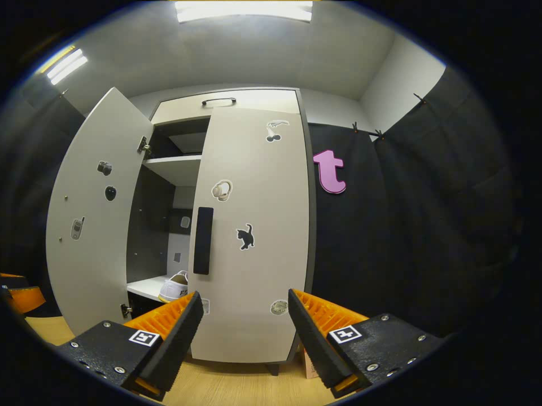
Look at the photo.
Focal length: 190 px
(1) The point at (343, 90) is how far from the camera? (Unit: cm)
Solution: 190 centimeters
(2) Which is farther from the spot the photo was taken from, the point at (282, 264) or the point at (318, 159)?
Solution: the point at (318, 159)
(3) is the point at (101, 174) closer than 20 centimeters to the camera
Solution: no
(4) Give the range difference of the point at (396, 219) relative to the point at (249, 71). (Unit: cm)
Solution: -81 centimeters
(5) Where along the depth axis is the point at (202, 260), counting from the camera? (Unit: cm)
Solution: 31 centimeters
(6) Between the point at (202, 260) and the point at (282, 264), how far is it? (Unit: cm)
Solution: 16 centimeters
